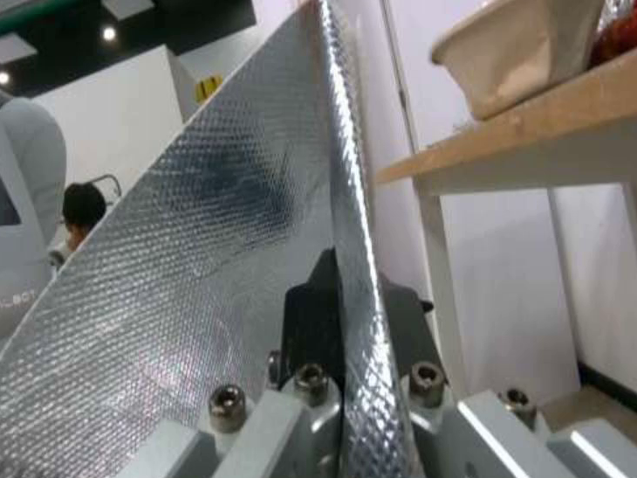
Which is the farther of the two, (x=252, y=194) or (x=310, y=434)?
(x=252, y=194)

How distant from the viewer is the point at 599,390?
1.359 meters

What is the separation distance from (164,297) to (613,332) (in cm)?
144.4

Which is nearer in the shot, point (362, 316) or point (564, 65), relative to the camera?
point (362, 316)

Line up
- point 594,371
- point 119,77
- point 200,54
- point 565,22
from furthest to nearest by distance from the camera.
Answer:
point 200,54
point 119,77
point 594,371
point 565,22

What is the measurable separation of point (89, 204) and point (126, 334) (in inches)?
79.65

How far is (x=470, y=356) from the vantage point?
4.562ft

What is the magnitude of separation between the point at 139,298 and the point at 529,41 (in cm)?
32.3

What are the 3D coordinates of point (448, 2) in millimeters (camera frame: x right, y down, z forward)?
(390, -536, 1303)

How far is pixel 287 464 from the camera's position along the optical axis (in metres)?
0.078

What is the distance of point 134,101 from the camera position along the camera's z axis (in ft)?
10.288

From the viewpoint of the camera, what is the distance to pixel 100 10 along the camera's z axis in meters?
4.580

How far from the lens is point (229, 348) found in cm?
15.9

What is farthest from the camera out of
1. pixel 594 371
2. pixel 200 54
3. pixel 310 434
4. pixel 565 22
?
pixel 200 54

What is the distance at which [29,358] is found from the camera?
12.7 centimetres

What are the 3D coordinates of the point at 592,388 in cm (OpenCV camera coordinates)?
(89.7, 36.8, 138.6)

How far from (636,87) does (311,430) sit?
189mm

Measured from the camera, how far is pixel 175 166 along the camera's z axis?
0.144 m

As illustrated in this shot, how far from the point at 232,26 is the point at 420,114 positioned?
174.94 inches

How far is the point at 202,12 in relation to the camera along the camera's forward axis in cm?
516.4

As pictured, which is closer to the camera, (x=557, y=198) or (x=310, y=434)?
(x=310, y=434)

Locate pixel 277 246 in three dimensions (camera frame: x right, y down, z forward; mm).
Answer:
(-16, 3, 162)

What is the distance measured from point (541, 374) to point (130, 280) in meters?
1.535
